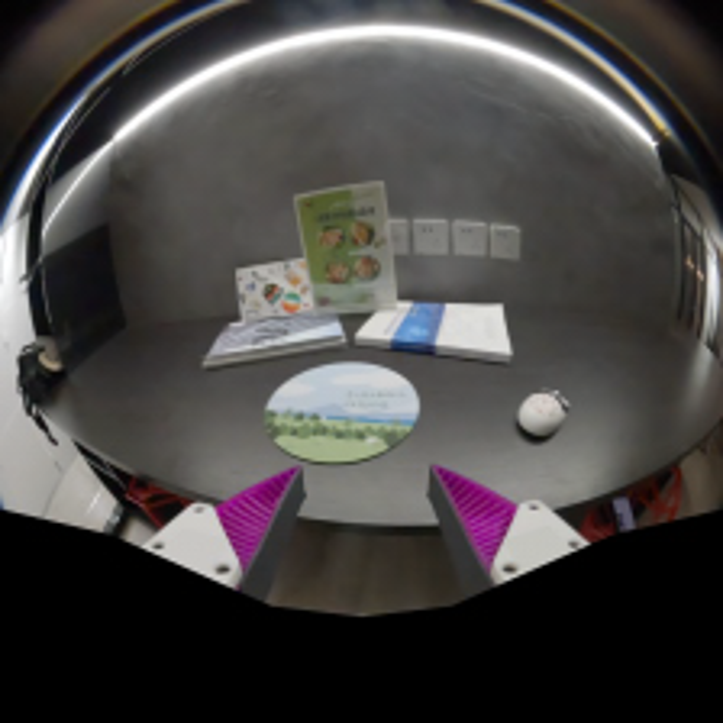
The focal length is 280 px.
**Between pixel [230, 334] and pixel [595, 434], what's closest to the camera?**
pixel [595, 434]

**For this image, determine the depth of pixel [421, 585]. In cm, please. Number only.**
86.0

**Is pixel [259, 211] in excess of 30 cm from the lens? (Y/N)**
Y.

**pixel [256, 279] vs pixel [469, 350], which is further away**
pixel [256, 279]

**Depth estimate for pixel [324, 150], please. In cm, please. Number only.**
56.8

